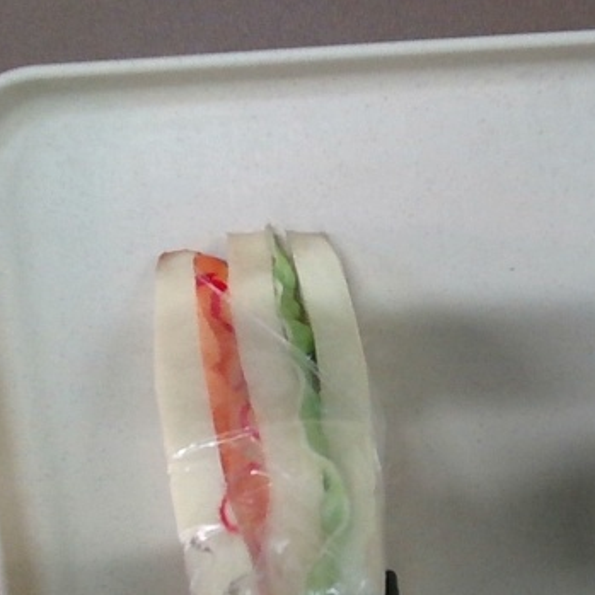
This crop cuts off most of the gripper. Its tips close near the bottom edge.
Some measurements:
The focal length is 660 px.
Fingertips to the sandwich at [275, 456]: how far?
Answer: 51 millimetres
